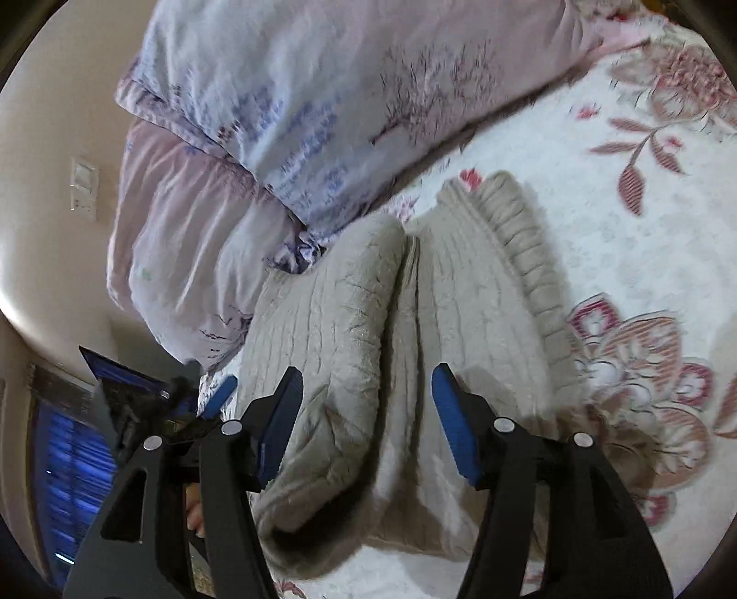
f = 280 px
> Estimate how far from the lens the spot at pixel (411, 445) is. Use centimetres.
Roughly 12.7 cm from the viewpoint.
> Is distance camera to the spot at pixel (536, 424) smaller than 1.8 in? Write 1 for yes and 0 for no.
0
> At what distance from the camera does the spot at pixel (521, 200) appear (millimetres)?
Around 140 mm.
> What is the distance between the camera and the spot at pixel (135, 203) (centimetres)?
It's about 27.1 cm away.
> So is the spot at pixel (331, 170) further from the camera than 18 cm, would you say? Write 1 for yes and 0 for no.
1
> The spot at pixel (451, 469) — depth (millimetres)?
It's 107 mm away.
